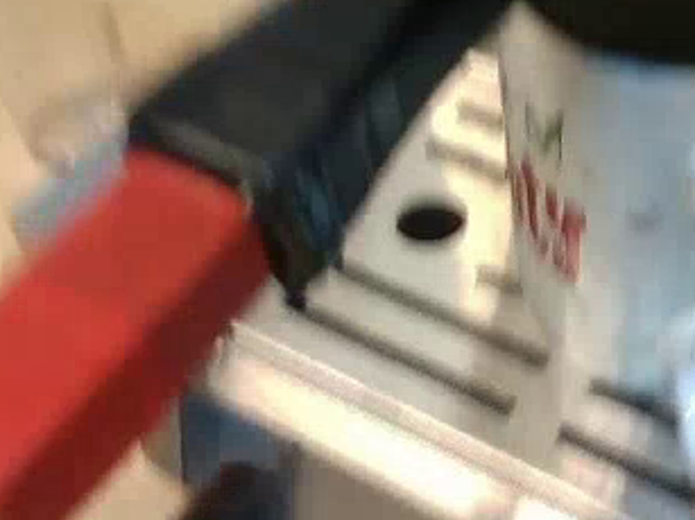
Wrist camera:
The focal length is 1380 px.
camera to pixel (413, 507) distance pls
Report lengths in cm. About 31.7 centimetres from the camera.
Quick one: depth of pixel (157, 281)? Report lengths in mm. 175 millimetres or so.
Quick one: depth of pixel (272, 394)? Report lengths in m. 0.338 metres.
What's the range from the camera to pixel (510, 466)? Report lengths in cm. It's about 31.4 centimetres away.
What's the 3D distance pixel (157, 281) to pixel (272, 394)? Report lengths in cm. Somewhere around 16.6 centimetres.
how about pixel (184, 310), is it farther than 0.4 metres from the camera nope
